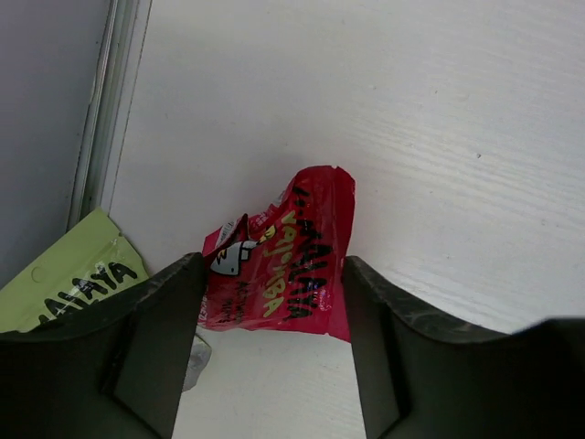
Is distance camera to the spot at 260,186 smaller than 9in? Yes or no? Yes
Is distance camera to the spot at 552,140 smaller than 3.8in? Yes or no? No
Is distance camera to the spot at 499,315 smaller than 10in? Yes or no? Yes
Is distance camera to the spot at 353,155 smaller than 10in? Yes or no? Yes
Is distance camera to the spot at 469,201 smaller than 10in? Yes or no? Yes
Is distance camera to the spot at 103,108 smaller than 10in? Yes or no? Yes
